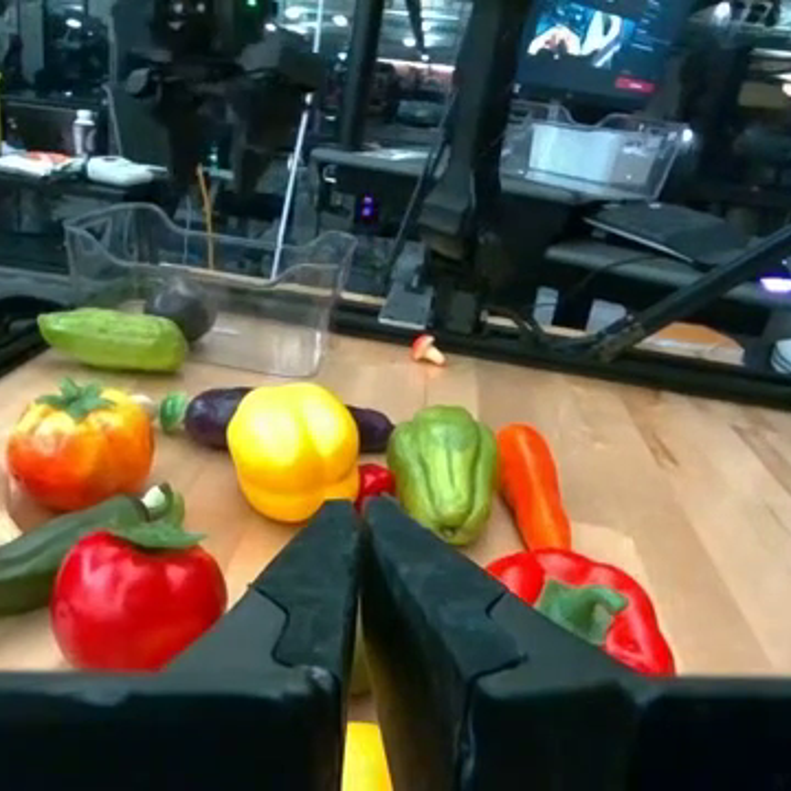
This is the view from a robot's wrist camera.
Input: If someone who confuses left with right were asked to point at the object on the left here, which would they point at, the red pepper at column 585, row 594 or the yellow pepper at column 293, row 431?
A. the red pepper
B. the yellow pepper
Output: A.
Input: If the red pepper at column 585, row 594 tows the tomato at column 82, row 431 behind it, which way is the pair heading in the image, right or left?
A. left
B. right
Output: B.
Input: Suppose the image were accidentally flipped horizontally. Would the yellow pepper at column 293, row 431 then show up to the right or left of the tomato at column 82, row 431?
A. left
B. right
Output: A.
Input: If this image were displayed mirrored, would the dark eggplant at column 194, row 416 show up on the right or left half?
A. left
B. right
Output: B.
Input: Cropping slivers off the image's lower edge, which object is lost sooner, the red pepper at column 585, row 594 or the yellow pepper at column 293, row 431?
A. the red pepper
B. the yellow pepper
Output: A.
